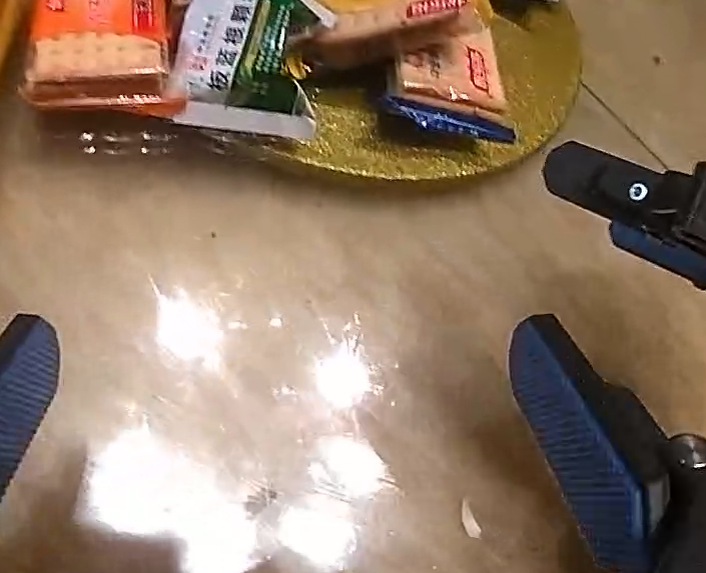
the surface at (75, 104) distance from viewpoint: 8.2 inches
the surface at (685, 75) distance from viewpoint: 16.5 inches
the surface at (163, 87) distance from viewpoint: 8.6 inches
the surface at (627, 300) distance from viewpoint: 12.0 inches
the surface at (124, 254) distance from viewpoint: 9.2 inches
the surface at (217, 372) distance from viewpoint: 9.0 inches
